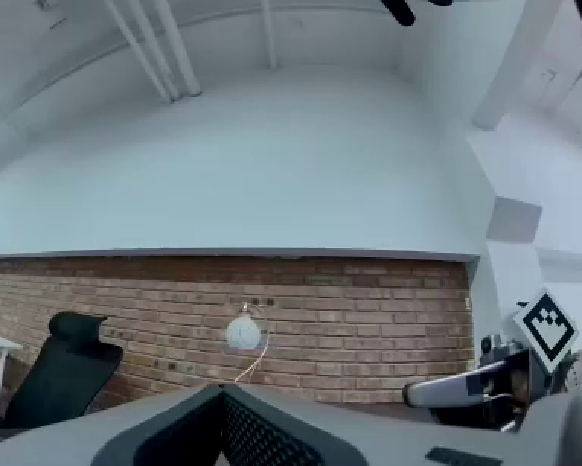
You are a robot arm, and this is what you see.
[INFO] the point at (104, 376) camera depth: 62.6 centimeters.
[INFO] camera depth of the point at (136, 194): 120.1 centimeters.
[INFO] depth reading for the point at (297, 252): 109.9 centimeters.
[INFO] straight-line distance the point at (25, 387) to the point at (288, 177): 172.3 centimeters.
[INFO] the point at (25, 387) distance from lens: 43.4 centimeters.
